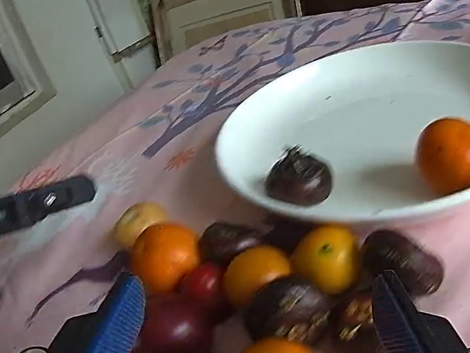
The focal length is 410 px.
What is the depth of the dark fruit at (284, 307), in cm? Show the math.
Real size ≈ 3.7 cm
Endpoints: (247, 305), (329, 311)
Size in pixels = √((329 − 247)² + (311 − 305)²) = 82 px
Depth = focal length × real size / size in pixels = 410 × 3.7 / 82 = 18.5 cm
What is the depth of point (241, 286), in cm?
19.9
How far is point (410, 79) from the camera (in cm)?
36.0
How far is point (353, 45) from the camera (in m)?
0.512
